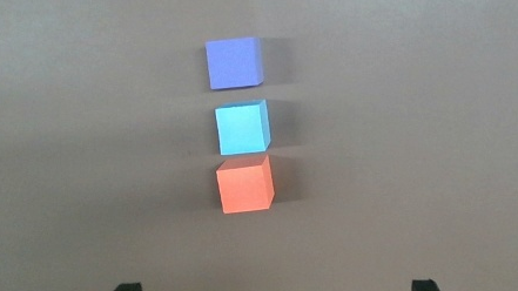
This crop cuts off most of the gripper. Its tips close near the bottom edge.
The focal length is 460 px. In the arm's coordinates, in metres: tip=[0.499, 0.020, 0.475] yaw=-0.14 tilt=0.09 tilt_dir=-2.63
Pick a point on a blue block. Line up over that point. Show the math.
Blue block: pixel (236, 66)
Where the gripper would land: (321, 107)
Gap right in the image ~ -0.104 m
Gap up in the image ~ 0.062 m
Image right, in the arm's axes = (cos(yaw), sin(yaw)) = (cos(-0.14), sin(-0.14)) = (0.990, -0.140)
Image up, in the arm's axes = (-sin(yaw), cos(yaw)) = (0.140, 0.990)
Move = gap right * image right + gap up * image up = -0.104 * (0.990, -0.140) + 0.062 * (0.140, 0.990) = (-0.094, 0.076) m
Target = tip + move = (0.499, 0.020) + (-0.094, 0.076) = (0.405, 0.096) m
Distance to move = sqrt((-0.094)**2 + 0.076**2) = 0.121 m
Lined up before the move (within 0.02 m)? 0.121 >= 0.02, so no
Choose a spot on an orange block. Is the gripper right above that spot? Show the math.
Orange block: pixel (243, 177)
Where the gripper would land: (321, 107)
Gap right in the image ~ -0.101 m
Gap up in the image ~ -0.085 m
Image right, in the arm's axes = (cos(yaw), sin(yaw)) = (cos(-0.14), sin(-0.14)) = (0.990, -0.140)
Image up, in the arm's axes = (-sin(yaw), cos(yaw)) = (0.140, 0.990)
Move = gap right * image right + gap up * image up = -0.101 * (0.990, -0.140) + (-0.085) * (0.140, 0.990) = (-0.112, -0.070) m
Target = tip + move = (0.499, 0.020) + (-0.112, -0.070) = (0.387, -0.050) m
Distance to move = sqrt((-0.112)**2 + (-0.070)**2) = 0.132 m
Lined up (within 0.02 m)? 0.132 >= 0.02, so no
